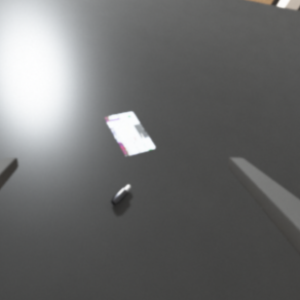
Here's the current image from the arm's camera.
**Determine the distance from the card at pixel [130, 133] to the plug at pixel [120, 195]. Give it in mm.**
Just about 121 millimeters.

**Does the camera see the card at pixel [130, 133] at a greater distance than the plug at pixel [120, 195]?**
yes

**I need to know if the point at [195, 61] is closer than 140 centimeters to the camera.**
yes

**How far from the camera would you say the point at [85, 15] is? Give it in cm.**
Close to 64.0 centimeters.

